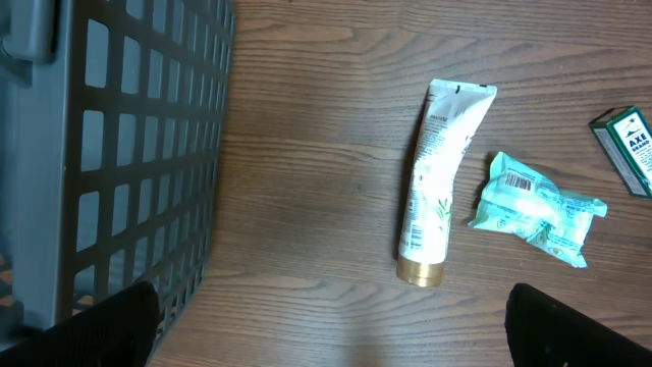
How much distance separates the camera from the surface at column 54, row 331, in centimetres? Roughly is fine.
Approximately 6 centimetres

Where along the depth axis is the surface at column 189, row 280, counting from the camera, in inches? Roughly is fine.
Approximately 12 inches

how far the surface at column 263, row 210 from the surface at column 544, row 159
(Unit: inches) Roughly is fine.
Approximately 12 inches

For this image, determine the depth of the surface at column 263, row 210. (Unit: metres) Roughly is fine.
Approximately 0.38 metres

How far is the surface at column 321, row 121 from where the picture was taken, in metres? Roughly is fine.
Approximately 0.36 metres

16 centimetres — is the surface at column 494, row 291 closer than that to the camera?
No

